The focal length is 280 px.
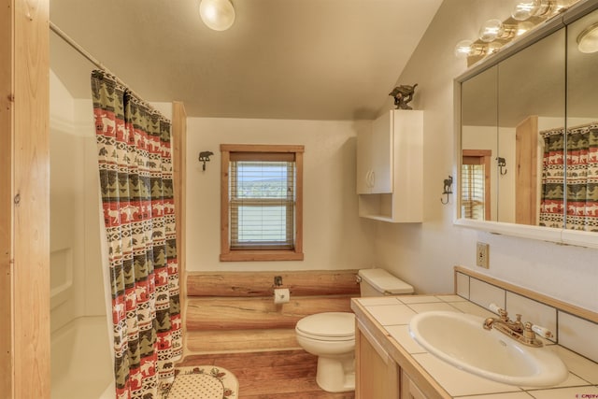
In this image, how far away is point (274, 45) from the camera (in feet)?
6.30

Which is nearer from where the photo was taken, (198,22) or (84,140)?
(198,22)

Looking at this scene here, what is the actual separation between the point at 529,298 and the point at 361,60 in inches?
69.4

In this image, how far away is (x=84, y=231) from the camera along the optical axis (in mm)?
2219

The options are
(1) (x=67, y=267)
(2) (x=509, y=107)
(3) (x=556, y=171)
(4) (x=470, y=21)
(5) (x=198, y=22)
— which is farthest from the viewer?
(1) (x=67, y=267)

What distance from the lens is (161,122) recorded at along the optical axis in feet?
6.10

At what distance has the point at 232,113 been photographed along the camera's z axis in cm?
244

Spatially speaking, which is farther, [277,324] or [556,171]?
[277,324]

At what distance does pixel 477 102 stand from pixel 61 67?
104 inches

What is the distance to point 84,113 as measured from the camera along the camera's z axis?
7.26 feet

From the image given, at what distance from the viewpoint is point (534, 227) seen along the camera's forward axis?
3.26 ft

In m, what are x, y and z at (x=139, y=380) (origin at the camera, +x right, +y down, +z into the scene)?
(-0.84, 0.95, 1.46)

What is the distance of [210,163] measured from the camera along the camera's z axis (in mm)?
2475

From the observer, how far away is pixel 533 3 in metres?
1.02

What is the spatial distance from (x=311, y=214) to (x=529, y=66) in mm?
1810

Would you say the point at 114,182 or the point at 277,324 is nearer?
the point at 114,182

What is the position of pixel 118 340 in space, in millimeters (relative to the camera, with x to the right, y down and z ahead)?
(-840, 655, 1288)

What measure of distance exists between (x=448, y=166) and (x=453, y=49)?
666mm

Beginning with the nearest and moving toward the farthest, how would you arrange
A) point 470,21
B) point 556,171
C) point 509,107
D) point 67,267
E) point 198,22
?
1. point 556,171
2. point 509,107
3. point 470,21
4. point 198,22
5. point 67,267

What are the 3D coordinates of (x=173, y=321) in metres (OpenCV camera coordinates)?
(-0.87, 0.85, 1.92)

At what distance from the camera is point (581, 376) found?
0.79 m

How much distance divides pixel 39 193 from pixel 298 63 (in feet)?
5.79

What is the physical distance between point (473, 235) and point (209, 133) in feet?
7.00
